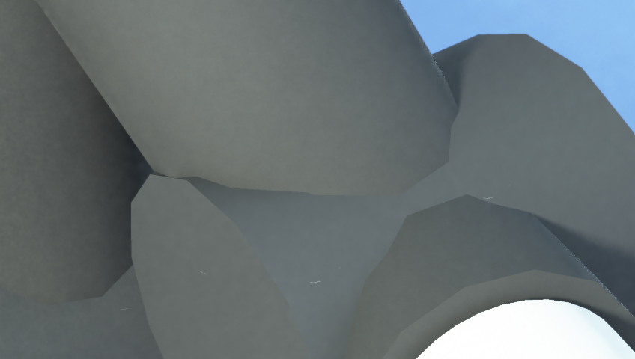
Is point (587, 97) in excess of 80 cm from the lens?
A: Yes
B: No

B

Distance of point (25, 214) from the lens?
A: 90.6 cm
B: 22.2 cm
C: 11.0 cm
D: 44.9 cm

D

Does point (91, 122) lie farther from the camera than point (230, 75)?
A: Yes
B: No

A

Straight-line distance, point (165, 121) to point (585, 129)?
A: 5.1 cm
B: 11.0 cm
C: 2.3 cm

B

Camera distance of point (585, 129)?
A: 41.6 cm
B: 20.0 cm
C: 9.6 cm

A

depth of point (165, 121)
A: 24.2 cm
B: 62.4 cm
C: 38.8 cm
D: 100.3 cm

C

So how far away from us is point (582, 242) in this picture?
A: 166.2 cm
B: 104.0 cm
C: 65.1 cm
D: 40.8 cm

D

